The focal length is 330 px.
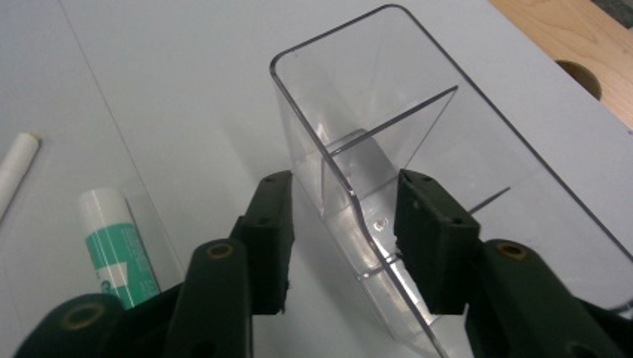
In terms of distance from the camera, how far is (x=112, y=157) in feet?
0.721

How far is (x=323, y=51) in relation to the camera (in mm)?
163

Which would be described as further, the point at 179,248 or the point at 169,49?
the point at 169,49

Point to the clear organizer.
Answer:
[417,140]

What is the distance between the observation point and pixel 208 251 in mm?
70

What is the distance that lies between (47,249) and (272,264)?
200 millimetres

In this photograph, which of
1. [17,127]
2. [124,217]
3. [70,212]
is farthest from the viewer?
[17,127]

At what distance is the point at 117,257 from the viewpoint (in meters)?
0.172

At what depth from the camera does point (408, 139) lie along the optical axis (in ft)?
0.716

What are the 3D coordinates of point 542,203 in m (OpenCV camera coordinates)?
(0.117, 0.013, 0.167)

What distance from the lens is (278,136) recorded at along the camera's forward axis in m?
0.224

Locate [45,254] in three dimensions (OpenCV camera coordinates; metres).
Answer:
(-0.166, 0.047, 0.198)

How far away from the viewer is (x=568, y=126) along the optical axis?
0.743ft

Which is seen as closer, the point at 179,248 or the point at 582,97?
the point at 179,248

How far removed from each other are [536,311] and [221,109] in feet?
0.716

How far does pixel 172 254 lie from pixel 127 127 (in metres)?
0.099

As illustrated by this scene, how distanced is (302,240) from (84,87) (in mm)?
200

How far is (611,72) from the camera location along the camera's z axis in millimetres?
266
